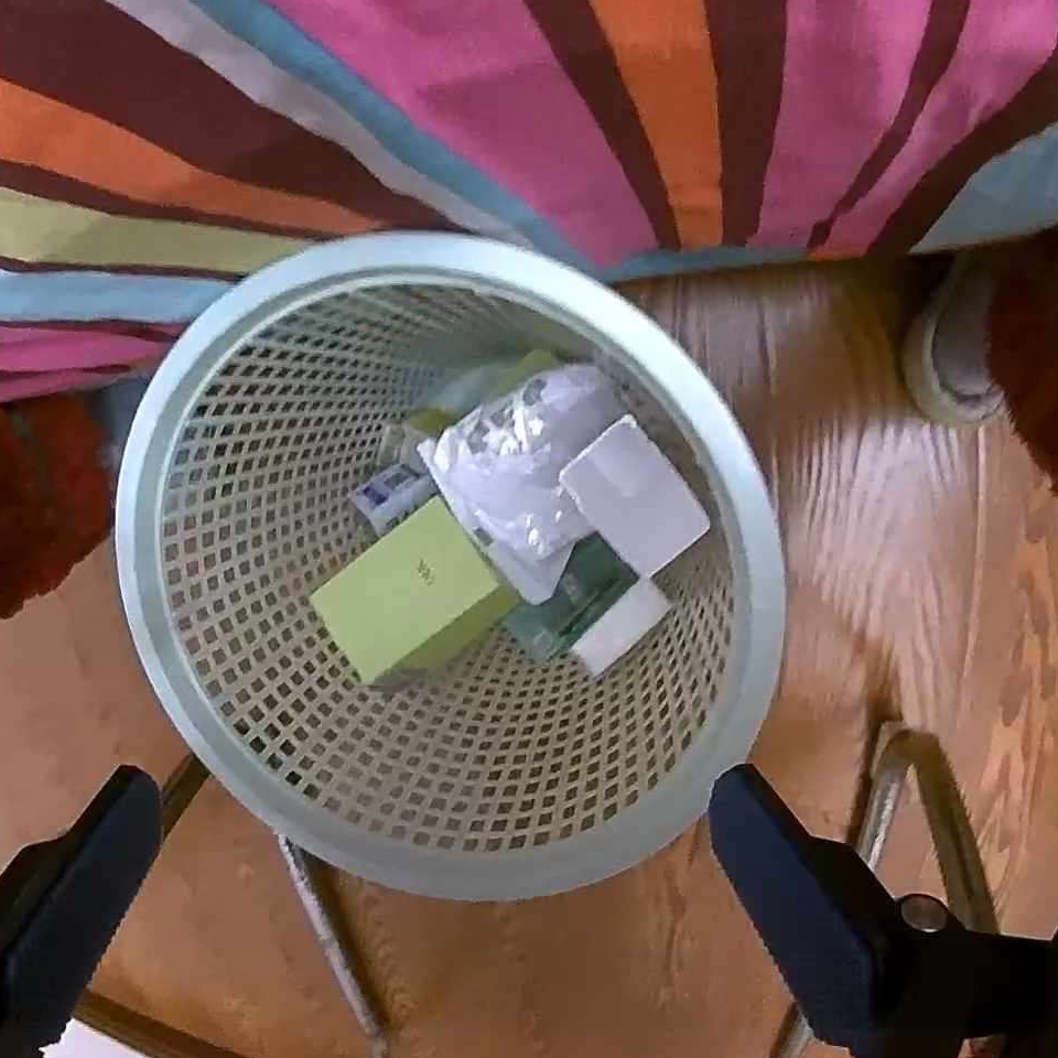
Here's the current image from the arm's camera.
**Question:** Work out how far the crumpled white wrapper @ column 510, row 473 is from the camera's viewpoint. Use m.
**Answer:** 0.293 meters.

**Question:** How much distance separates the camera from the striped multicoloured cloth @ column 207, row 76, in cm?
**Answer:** 7.9 centimeters.

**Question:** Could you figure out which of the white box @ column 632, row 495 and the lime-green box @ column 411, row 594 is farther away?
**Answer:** The lime-green box.

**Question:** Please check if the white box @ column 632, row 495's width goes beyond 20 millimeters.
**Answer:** Yes.

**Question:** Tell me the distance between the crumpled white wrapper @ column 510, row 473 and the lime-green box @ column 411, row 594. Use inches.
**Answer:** 2.9 inches.

